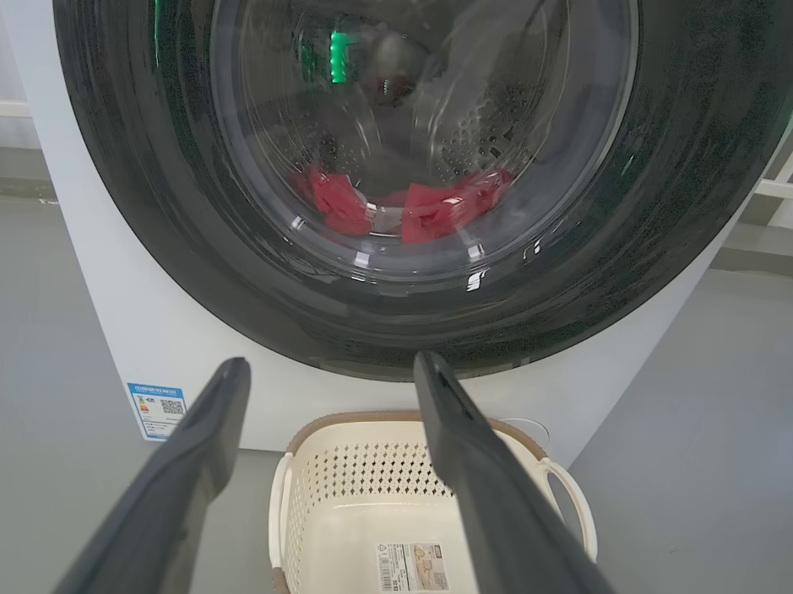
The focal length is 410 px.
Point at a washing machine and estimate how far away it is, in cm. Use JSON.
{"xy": [373, 180], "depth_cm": 39.7}
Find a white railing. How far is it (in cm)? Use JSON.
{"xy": [13, 108], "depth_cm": 93.8}
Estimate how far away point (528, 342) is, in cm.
34.9
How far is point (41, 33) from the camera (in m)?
0.265
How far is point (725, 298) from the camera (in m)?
0.966
